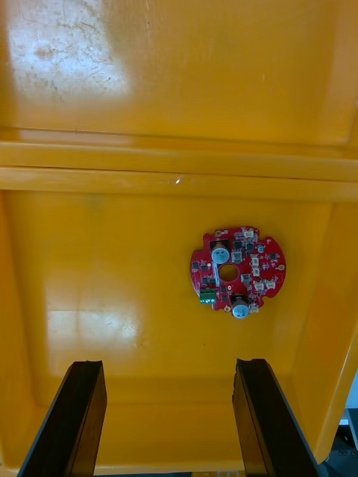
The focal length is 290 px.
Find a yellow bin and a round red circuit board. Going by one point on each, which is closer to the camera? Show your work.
Yellow bin: at (112, 150), depth ≈ 18.5 cm
Round red circuit board: at (255, 269), depth ≈ 27.6 cm
Compare the depths: 18.5 < 27.6
Closer to the camera: yellow bin
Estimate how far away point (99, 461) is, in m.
0.30
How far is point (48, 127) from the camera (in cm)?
23.7
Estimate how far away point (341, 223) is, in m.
0.26
